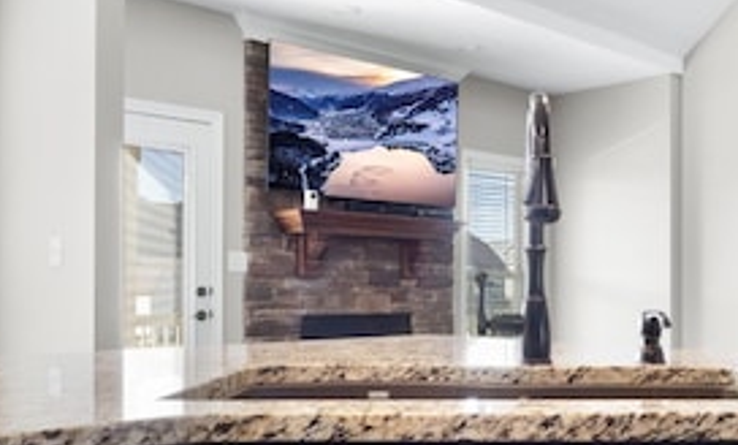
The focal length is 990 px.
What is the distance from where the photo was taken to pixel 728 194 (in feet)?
18.7

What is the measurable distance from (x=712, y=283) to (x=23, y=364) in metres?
4.93

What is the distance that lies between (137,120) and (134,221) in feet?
1.52

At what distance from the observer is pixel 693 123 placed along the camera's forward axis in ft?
19.4

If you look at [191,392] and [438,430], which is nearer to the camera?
[438,430]

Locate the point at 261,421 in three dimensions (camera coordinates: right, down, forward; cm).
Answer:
(-10, 19, 101)

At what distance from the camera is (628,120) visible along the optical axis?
6.22 meters

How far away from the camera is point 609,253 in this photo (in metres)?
6.33

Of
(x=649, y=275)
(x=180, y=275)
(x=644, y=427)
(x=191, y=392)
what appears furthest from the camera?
(x=649, y=275)

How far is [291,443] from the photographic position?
1.03 meters

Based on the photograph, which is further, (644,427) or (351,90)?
(351,90)

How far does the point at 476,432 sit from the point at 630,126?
552 cm

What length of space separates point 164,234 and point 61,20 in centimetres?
152

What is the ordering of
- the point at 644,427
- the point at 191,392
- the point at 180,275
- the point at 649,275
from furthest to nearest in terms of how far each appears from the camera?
the point at 649,275 > the point at 180,275 > the point at 191,392 > the point at 644,427

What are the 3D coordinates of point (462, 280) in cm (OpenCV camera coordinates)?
(59, 36, 620)

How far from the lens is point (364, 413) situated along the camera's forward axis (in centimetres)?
100

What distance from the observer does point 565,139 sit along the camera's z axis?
6.71m

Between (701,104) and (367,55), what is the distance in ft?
6.77

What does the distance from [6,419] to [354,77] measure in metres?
4.59

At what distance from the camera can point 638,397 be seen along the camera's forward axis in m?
1.40

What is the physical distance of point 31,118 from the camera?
152 inches

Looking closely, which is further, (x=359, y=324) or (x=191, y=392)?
(x=359, y=324)

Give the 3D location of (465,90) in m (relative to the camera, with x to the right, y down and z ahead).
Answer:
(0.61, -0.83, 6.21)
